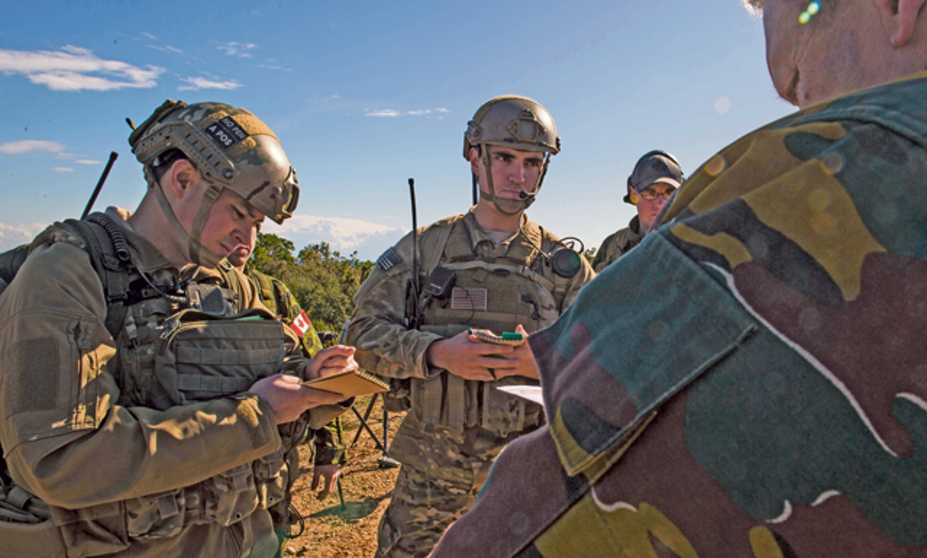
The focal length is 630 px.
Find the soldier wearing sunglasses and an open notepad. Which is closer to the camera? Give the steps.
Soldier wearing sunglasses: at (646, 202), depth ≈ 212.5 cm
Open notepad: at (349, 383), depth ≈ 105.3 cm
Depths: 105.3 < 212.5
Answer: open notepad
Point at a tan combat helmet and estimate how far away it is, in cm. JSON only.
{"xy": [217, 161], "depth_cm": 103.4}
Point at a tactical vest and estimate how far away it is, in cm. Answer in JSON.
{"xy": [485, 309], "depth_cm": 144.1}
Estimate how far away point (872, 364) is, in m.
0.425
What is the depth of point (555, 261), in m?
1.482
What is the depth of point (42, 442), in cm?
84.7
